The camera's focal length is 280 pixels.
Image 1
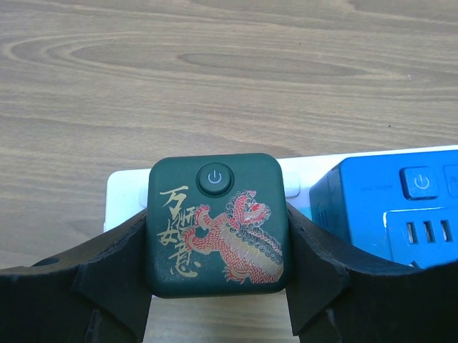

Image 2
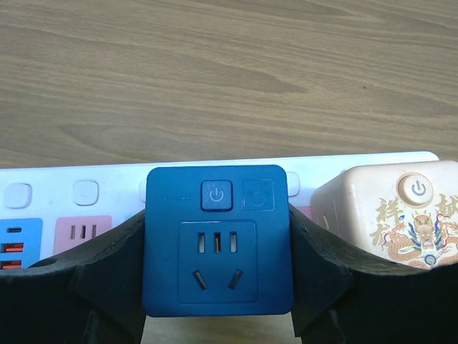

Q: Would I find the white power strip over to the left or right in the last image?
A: Left.
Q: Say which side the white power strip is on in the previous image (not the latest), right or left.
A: Left.
